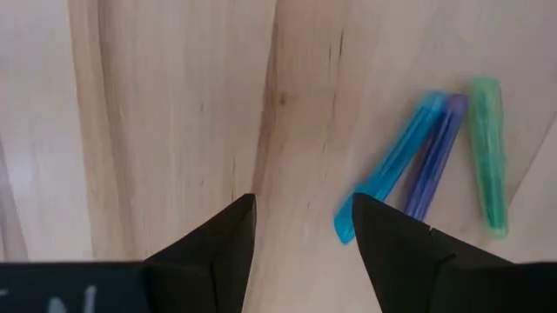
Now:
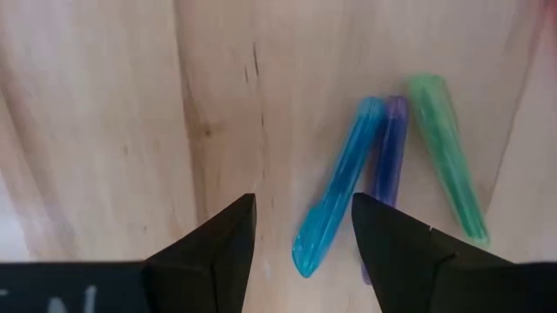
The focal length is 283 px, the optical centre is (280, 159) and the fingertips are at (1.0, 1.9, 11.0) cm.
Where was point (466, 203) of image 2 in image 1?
[495, 194]
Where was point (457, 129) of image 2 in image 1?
[501, 129]
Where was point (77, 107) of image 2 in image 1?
[166, 62]
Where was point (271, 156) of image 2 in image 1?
[334, 131]
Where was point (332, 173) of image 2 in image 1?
[386, 154]
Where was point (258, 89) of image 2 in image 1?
[337, 69]
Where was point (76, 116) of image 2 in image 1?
[162, 70]
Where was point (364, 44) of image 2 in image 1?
[440, 44]
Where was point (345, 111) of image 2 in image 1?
[410, 101]
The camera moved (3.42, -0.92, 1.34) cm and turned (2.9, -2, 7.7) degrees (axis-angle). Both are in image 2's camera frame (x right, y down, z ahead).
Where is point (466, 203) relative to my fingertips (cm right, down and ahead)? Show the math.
Same point in image 1: (495, 194)
Lens distortion: small
With the camera's turn undone = (495, 194) rotated by (-2.9, 2, -7.7) degrees = (516, 179)
Parallax in x = 516 - 466 = 50 px
Pixels from centre = 516 - 280 = 236 px
Depth = (focal length × move right - pixels from centre × move ahead) / parallax = (283 × 3.42 - 236 × 1.34) / 50 = (967.86 - 316.24) / 50 = 651.62 / 50 = 13.0 cm
Right of the camera = (x - centre x) × depth / focal length = (466 - 280) × 13.0 / 283 = 8.5 cm
Down from the camera = (y - centre y) × depth / focal length = (203 - 159) × 13.0 / 283 = 2.0 cm
Offset = (right, down, depth) - fingertips = (8.5, 2.0, 13.0) - (1.0, 1.9, 11.0) = (7.5, 0.1, 2.0) cm
Between the fingers? no
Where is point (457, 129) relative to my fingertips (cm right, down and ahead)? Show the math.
Same point in image 1: (501, 129)
Lens distortion: small
With the camera's turn undone = (501, 129) rotated by (-2.9, 2, -7.7) degrees = (510, 112)
Parallax in x = 510 - 457 = 53 px
Pixels from centre = 510 - 280 = 230 px
Depth = (focal length × move right - pixels from centre × move ahead) / parallax = (283 × 3.42 - 230 × 1.34) / 53 = (967.86 - 308.2) / 53 = 659.66 / 53 = 12.4 cm
Right of the camera = (x - centre x) × depth / focal length = (457 - 280) × 12.4 / 283 = 7.8 cm
Down from the camera = (y - centre y) × depth / focal length = (129 - 159) × 12.4 / 283 = -1.3 cm
Offset = (right, down, depth) - fingertips = (7.8, -1.3, 12.4) - (1.0, 1.9, 11.0) = (6.8, -3.2, 1.4) cm
Between the fingers? no
